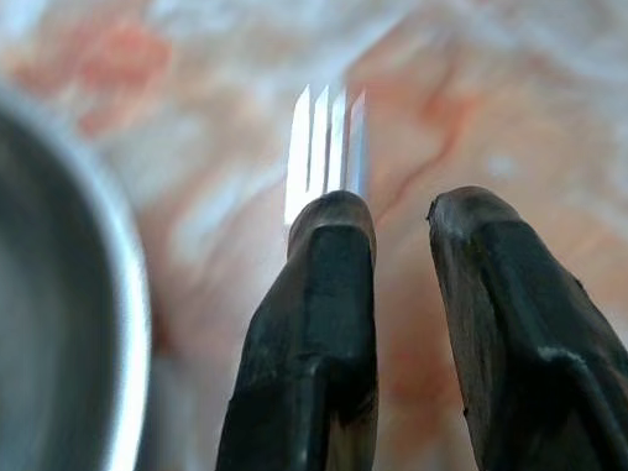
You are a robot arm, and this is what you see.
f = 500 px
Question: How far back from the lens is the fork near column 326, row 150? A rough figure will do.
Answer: Approx. 16 centimetres.

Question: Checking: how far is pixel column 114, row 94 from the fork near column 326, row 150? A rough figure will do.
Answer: Approx. 7 centimetres.

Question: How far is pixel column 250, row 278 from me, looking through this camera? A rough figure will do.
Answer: Approx. 13 centimetres.

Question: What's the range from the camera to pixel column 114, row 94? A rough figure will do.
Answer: Approx. 17 centimetres.

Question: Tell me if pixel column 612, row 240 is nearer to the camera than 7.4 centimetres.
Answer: No.

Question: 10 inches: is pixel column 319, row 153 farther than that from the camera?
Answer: No.

